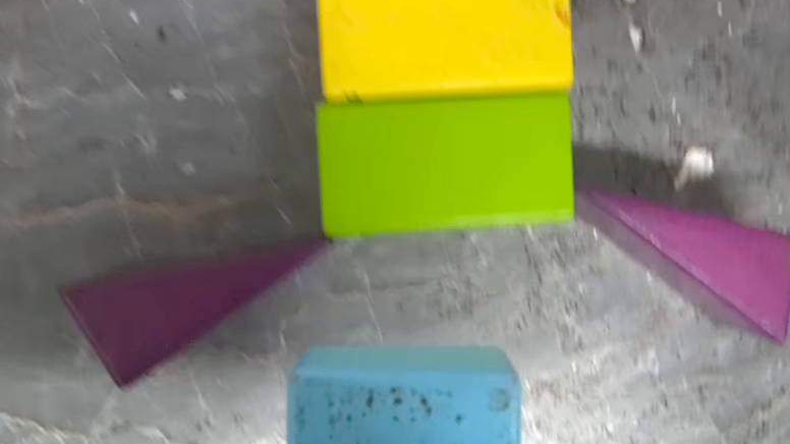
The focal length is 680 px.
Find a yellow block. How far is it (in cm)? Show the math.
Pixel: (457, 23)
Edges: (319, 31), (570, 20)
Size in pixels = sqrt((570 - 319)^2 + (31 - 20)^2) = 251 px
Actual size: about 5.9 cm
Distance = focal length * actual size / size in pixels = 680 * 5.9 / 251 = 16.0 cm
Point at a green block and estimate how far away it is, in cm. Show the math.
Pixel: (451, 163)
Edges: (319, 171), (570, 159)
Size in pixels = sqrt((570 - 319)^2 + (171 - 159)^2) = 251 px
Actual size: about 5.9 cm
Distance = focal length * actual size / size in pixels = 680 * 5.9 / 251 = 16.0 cm
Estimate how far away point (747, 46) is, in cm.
19.5
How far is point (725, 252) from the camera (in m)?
0.166
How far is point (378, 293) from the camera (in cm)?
18.8
